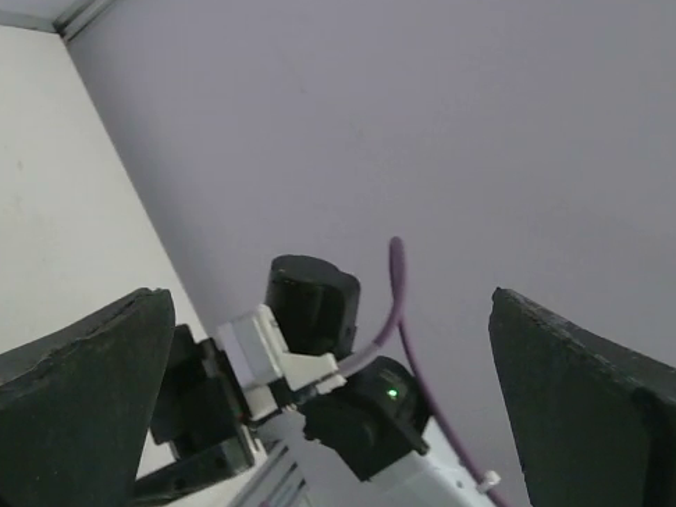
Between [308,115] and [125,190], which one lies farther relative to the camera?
[125,190]

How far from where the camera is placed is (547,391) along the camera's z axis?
108 millimetres

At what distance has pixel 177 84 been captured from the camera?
2.534 ft

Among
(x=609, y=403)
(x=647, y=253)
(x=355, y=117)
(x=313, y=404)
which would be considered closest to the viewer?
(x=609, y=403)

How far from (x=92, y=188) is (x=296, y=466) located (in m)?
0.515

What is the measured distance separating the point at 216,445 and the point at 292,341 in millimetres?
100

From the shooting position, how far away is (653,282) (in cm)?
61.2

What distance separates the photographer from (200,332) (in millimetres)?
797

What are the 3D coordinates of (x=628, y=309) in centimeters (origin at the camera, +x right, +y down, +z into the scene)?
(33.1, 6.3, 62.8)

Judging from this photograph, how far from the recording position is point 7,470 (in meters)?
0.075

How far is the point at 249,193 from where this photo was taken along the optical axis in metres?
0.774

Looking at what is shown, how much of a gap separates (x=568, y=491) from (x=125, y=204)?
0.751 meters

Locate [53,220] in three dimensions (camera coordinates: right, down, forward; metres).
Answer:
(-0.345, -0.041, 0.649)

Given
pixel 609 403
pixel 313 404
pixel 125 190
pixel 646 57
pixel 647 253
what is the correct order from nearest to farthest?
pixel 609 403
pixel 313 404
pixel 646 57
pixel 647 253
pixel 125 190

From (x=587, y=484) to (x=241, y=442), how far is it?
27.3 cm

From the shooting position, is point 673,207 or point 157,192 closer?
point 673,207

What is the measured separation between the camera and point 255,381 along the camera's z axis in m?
0.303

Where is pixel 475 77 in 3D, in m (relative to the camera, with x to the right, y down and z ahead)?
(0.160, -0.207, 0.631)

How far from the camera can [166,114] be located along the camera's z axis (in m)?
0.790

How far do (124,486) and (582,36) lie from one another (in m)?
0.627

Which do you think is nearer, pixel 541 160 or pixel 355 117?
pixel 541 160

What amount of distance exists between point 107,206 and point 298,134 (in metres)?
0.276

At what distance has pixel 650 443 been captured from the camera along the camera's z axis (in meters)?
0.074
